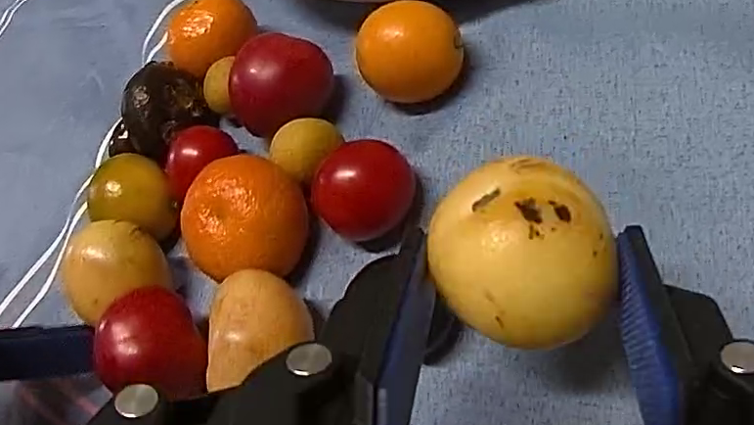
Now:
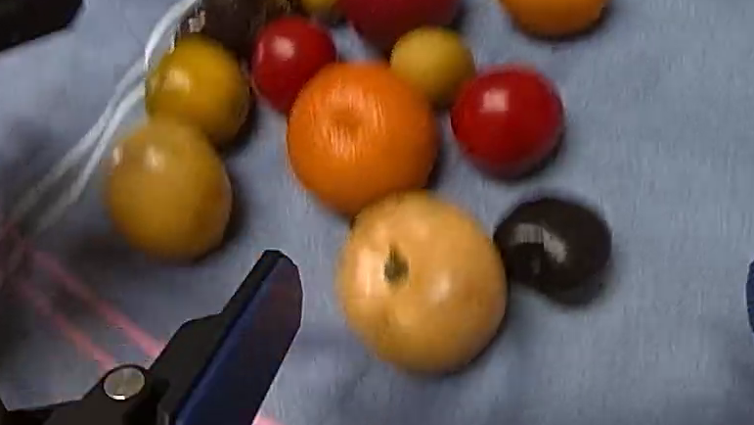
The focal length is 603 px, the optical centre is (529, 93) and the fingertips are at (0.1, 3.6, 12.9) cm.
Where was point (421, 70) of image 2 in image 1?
[289, 154]
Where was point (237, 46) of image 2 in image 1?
[154, 152]
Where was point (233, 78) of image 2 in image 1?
[159, 181]
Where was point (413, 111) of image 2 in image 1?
[282, 191]
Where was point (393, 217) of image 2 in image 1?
[226, 288]
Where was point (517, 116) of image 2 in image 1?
[366, 184]
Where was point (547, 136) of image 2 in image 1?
[400, 199]
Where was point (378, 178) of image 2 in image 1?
[245, 255]
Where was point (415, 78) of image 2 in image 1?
[286, 162]
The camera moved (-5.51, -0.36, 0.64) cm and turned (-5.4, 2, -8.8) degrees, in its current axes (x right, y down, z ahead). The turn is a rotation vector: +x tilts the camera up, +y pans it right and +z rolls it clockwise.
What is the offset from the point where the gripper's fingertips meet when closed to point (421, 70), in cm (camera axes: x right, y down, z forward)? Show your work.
Match in image 1: (289, 154)
Lens distortion: too large to triangulate
Depth by eye ~ 18.7 cm
Right of the camera = (x - centre x) * depth / focal length = (421 - 529) * 18.7 / 603 = -3.3 cm
Down from the camera = (y - centre y) * depth / focal length = (70 - 93) * 18.7 / 603 = -0.7 cm
Offset = (right, down, depth) - fingertips = (-3.3, -0.7, 18.7) - (0.1, 3.6, 12.9) = (-3.4, -4.3, 5.8) cm
Between the fingers? no
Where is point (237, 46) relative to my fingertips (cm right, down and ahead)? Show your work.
Match in image 1: (154, 152)
Lens distortion: too large to triangulate
Depth by eye ~ 19.9 cm
Right of the camera ~ -10.5 cm
Down from the camera ~ -1.7 cm
Offset = (right, down, depth) - fingertips = (-10.5, -1.7, 19.9) - (0.1, 3.6, 12.9) = (-10.6, -5.3, 7.0) cm
Between the fingers? no
